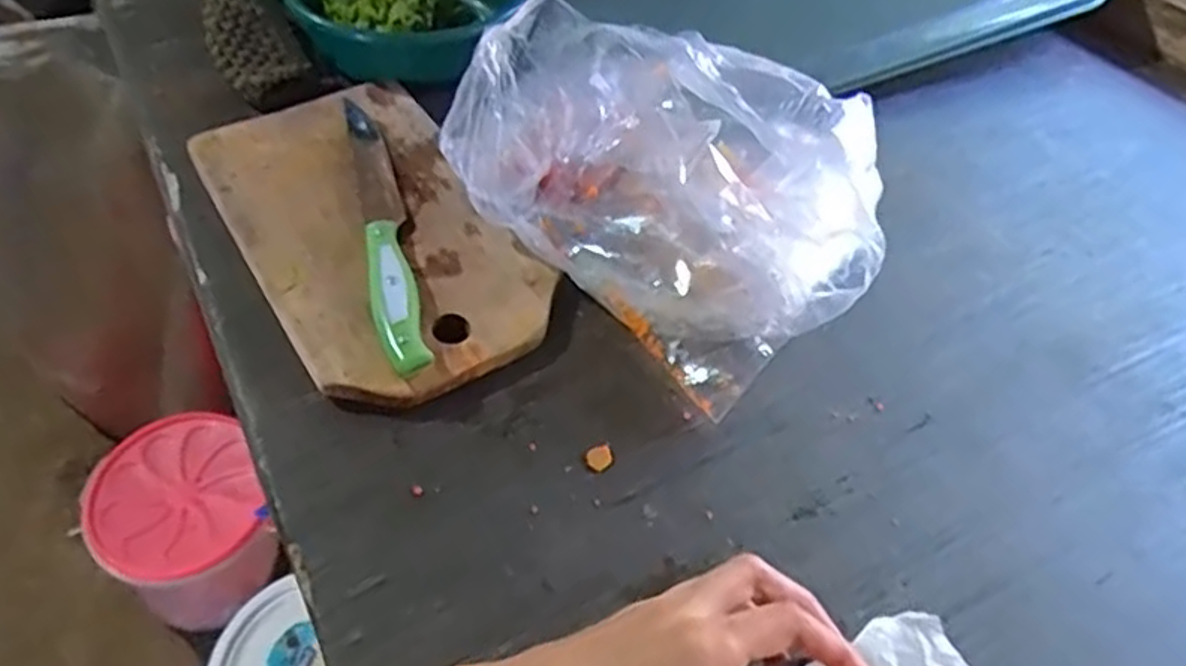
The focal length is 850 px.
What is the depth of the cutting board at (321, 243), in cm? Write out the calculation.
Edge pixels: (304, 101), (463, 385)
True span ≈ 20.5 cm
Span in the image = √((463 − 304)² + (385 − 101)²) = 325 px
Distance from the camera = focal length × true span / span in the image = 850 × 20.5 / 325 = 53.6 cm
